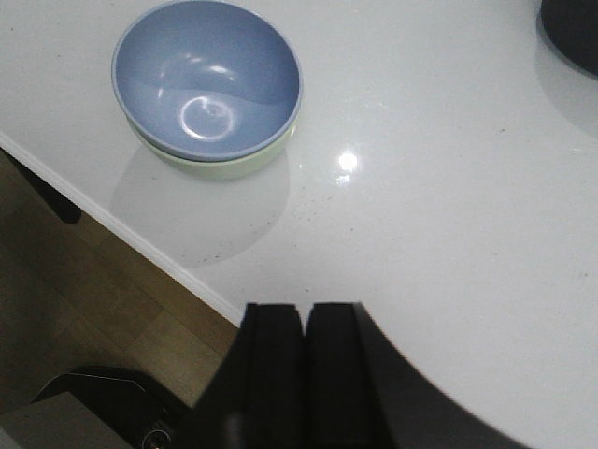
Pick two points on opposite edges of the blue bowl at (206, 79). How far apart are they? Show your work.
Physical size ≈ 12.9 cm
Edge pixels: (112, 80), (301, 80)
Size in the image = 301 - 112 = 189 px
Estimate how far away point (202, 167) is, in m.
0.32
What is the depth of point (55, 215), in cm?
112.9
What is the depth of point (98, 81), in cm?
42.2
